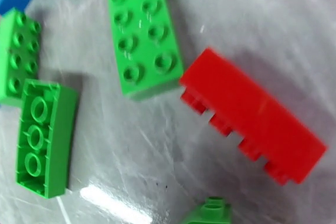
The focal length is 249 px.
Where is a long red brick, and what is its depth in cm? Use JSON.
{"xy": [251, 116], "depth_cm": 9.2}
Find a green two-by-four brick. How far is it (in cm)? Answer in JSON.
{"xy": [143, 36], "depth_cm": 11.3}
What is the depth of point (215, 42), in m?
0.128
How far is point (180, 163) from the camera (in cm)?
12.6
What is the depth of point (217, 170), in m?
0.124
